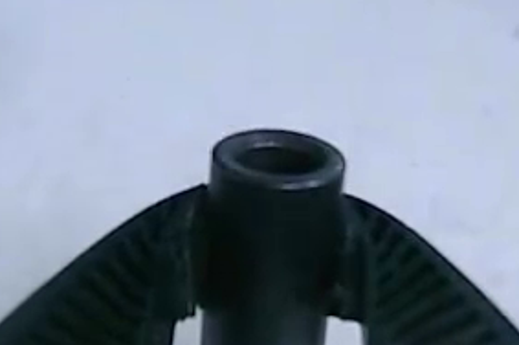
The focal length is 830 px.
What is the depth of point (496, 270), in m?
0.260
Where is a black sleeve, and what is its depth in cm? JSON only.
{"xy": [276, 283], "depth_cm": 11.7}
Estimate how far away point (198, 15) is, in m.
0.355
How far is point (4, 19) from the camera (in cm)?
34.2
